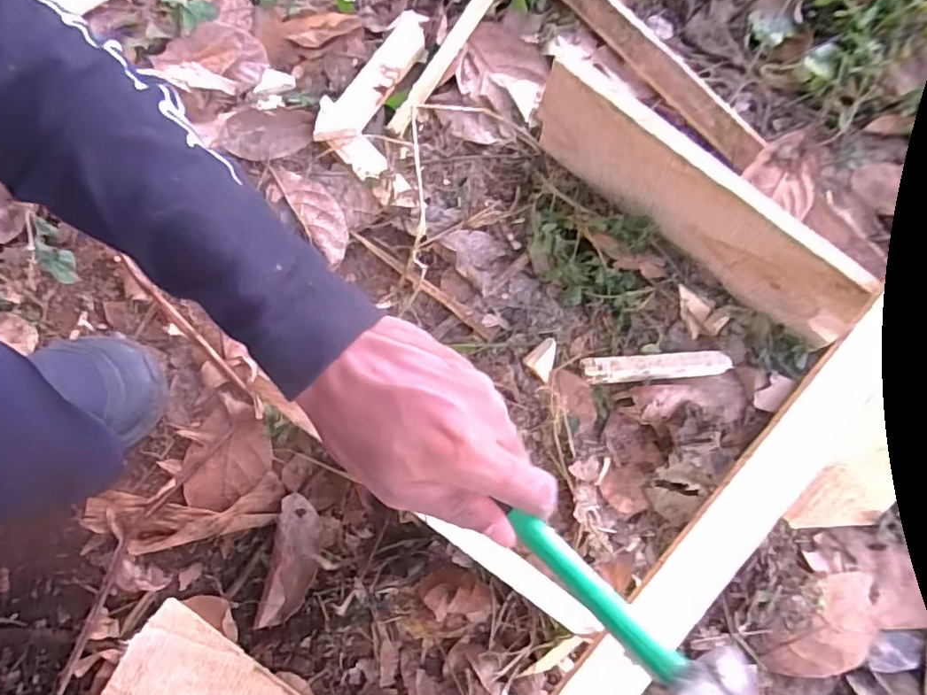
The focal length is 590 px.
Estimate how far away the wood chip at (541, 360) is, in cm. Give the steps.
Endpoints: (545, 339), (545, 384)
Real size ≈ 3.9 cm
Apparent size = 384 - 339 = 45 px
Depth = focal length × real size / apparent size = 590 × 3.9 / 45 = 51.1 cm
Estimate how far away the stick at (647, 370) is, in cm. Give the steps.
Endpoints: (583, 373), (732, 363)
Real size ≈ 13.0 cm
Apparent size = √((732 - 583)² + (373 - 363)²) = 149 px
Depth = focal length × real size / apparent size = 590 × 13.0 / 149 = 51.5 cm
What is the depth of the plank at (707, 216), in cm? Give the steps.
Endpoints: (544, 87), (855, 320)
Real size ≈ 31.1 cm
Apparent size = √((855 - 544)² + (320 - 87)²) = 389 px
Depth = focal length × real size / apparent size = 590 × 31.1 / 389 = 47.2 cm
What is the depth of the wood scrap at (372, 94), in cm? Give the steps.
Endpoints: (413, 11), (361, 180)
Real size ≈ 17.3 cm
Apparent size = √((413 - 361)² + (180 - 11)²) = 177 px
Depth = focal length × real size / apparent size = 590 × 17.3 / 177 = 57.7 cm
